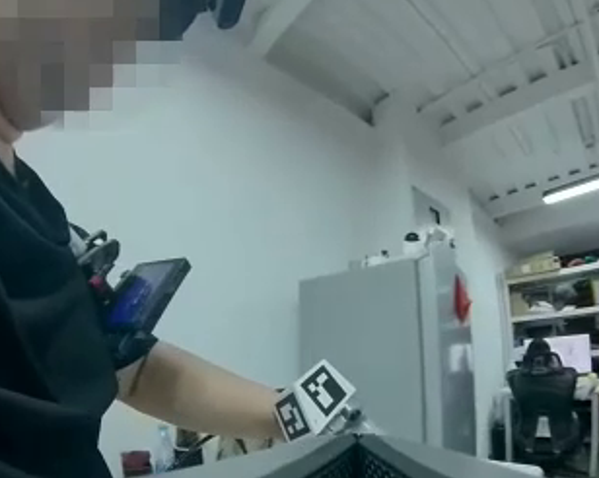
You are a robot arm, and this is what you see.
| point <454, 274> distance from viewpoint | 90 centimeters |
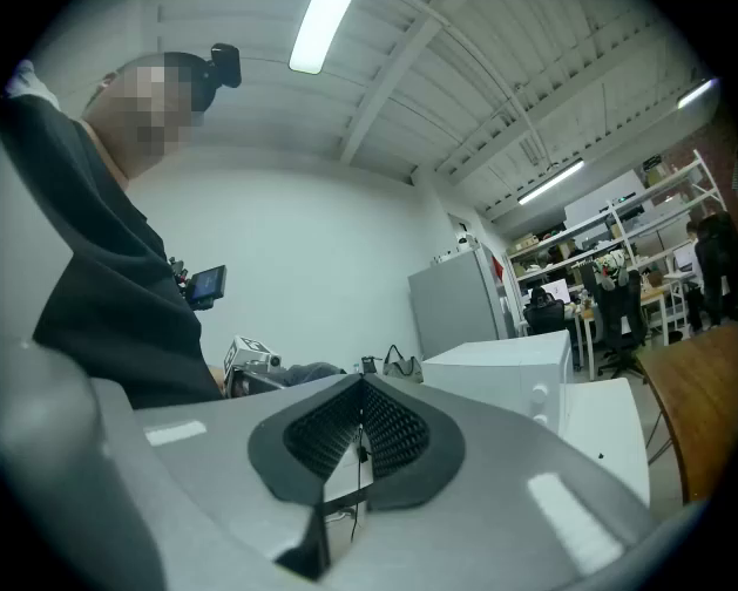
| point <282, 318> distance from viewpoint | 92 centimeters |
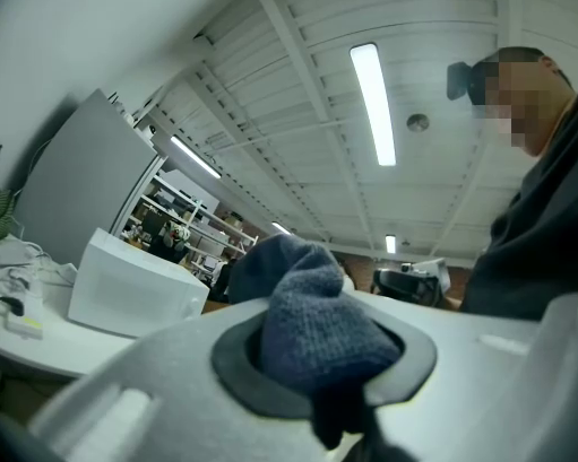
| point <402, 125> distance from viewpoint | 134 centimeters |
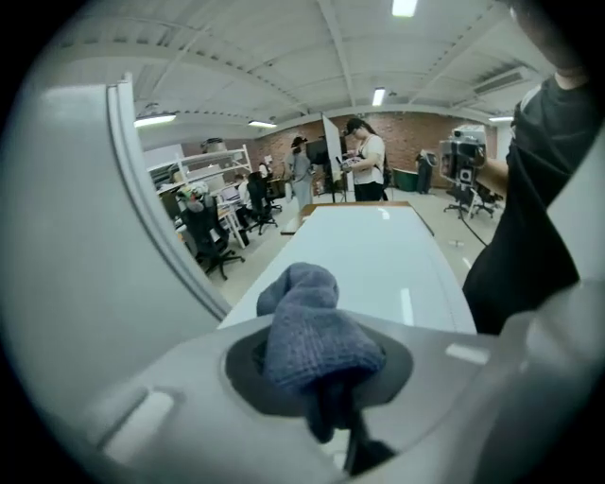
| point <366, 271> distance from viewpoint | 19 centimeters |
